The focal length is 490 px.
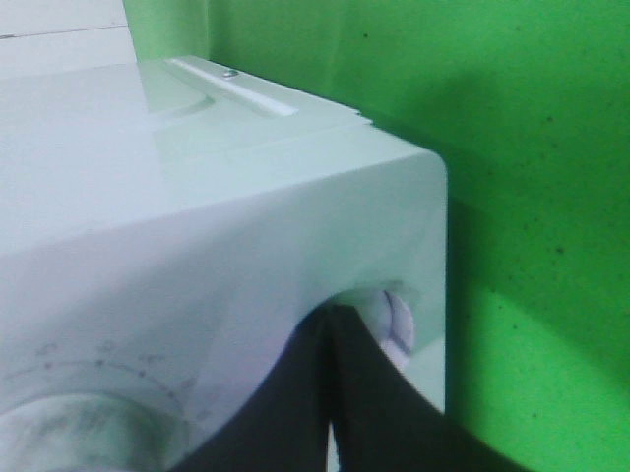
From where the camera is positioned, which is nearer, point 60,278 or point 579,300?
point 60,278

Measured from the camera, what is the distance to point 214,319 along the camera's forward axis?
0.096 meters

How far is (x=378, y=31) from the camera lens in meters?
0.152

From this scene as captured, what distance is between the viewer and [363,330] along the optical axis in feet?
0.342

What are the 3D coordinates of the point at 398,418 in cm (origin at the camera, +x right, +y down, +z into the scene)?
(1.2, 3.0, 7.3)

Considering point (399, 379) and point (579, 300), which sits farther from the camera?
point (579, 300)

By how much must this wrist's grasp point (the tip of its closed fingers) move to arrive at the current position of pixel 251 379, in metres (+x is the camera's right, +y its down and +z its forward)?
(-0.014, 0.003, -0.016)

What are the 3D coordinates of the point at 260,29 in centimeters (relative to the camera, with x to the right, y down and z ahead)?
(-2.7, -9.3, 24.2)

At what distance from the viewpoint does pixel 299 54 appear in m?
0.208

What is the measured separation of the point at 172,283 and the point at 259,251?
0.056 feet

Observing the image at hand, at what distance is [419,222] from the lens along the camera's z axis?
108 mm

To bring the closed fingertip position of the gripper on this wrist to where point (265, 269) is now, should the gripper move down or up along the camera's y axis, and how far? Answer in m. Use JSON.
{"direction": "up", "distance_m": 0.021}

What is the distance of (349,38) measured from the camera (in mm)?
169

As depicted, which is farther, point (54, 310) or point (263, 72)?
point (263, 72)

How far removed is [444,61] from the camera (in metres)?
0.128

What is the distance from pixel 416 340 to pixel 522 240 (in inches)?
1.36

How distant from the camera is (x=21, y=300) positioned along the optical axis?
3.22 inches

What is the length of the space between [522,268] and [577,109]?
0.041m

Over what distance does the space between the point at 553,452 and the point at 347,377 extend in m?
0.073

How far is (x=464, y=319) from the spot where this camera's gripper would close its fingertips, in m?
0.050

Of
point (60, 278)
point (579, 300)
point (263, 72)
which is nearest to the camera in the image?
point (60, 278)

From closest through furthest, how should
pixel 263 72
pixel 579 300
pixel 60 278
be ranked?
pixel 60 278
pixel 579 300
pixel 263 72

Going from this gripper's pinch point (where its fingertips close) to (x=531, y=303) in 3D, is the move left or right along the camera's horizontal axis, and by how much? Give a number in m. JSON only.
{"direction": "right", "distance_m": 0.052}

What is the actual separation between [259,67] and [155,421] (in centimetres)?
19.6

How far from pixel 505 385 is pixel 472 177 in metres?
0.058

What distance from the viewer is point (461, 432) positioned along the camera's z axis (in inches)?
2.73

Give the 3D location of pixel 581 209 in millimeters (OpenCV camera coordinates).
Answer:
(53, -2, 100)
